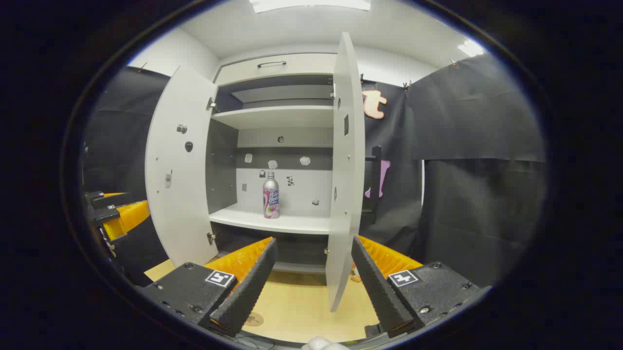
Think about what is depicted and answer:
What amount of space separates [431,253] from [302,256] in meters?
0.82

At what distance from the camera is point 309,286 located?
0.53m

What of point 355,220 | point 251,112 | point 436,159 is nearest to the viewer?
point 355,220

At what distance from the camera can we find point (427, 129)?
29.86 inches

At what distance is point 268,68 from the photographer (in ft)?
1.39

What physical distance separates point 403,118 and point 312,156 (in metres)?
0.80

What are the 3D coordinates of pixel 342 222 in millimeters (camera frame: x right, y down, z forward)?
(56, 91, 270)

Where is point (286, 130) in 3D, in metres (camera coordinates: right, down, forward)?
(-0.120, -0.258, 0.697)

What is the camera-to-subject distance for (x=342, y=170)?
0.30m

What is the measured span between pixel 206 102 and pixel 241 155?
1.209 feet

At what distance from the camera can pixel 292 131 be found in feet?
2.28

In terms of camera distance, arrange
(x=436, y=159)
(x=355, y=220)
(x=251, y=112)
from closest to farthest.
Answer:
1. (x=355, y=220)
2. (x=251, y=112)
3. (x=436, y=159)

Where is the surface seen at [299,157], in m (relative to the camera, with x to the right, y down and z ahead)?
(-0.059, -0.112, 0.703)

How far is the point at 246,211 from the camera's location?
630 mm

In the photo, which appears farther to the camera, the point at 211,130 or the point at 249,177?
the point at 249,177

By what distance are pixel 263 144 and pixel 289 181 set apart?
240 millimetres

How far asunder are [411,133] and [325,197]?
81.7 centimetres

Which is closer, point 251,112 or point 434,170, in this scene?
point 251,112

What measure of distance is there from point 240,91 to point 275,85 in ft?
0.56

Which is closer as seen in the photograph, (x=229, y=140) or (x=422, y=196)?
(x=229, y=140)

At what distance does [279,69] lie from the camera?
425 mm

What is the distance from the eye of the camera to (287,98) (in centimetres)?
68.0

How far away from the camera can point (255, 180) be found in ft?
2.38
